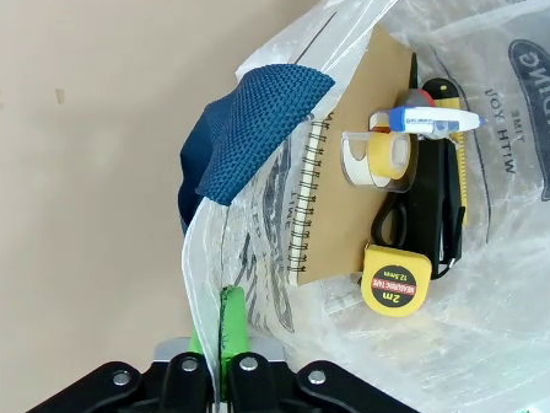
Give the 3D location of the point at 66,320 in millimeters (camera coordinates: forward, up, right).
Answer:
(365, -105, -188)

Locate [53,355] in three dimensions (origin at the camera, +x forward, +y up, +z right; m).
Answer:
(0.364, -0.142, -0.206)

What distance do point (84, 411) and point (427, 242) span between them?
0.759ft

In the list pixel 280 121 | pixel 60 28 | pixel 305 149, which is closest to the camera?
pixel 280 121

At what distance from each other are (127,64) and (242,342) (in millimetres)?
309

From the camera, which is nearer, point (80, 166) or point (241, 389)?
point (241, 389)

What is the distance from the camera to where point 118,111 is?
1.173ft

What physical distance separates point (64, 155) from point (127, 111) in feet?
0.221

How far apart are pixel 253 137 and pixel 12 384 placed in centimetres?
39.4

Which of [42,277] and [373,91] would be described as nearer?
[373,91]

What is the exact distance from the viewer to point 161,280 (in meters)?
0.381

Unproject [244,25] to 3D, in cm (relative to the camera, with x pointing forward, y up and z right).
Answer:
(37.3, 16.2, -2.5)

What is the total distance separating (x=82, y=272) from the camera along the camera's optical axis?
1.195ft

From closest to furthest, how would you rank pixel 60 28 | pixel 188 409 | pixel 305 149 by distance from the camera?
pixel 188 409 → pixel 305 149 → pixel 60 28

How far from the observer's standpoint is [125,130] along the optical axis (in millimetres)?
361

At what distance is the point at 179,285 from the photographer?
0.386m

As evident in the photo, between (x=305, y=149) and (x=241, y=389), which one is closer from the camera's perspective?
(x=241, y=389)

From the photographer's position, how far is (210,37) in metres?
0.368

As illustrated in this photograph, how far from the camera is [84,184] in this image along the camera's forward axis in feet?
1.172

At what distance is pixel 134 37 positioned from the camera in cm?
35.3

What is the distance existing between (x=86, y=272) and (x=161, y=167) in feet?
0.378

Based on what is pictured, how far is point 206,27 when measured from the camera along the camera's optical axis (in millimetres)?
366

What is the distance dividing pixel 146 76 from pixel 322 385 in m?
0.327
